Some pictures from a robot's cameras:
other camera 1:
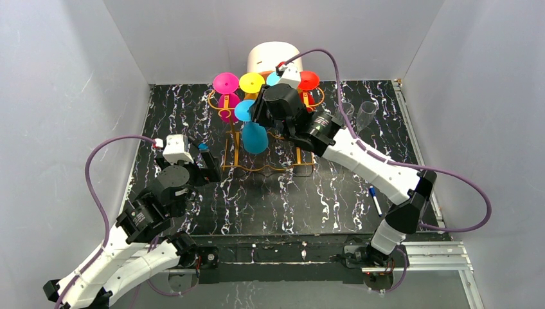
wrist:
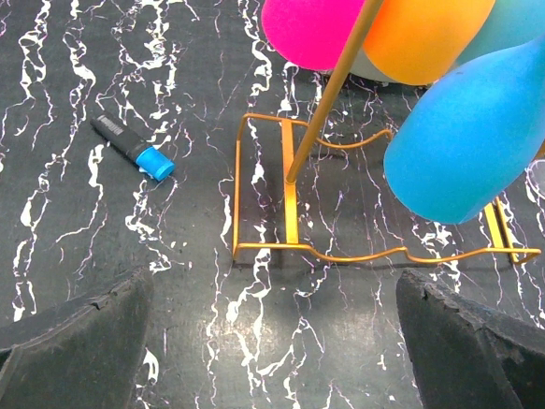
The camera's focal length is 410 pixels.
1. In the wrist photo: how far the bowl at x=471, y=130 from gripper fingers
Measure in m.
Approx. 0.149 m
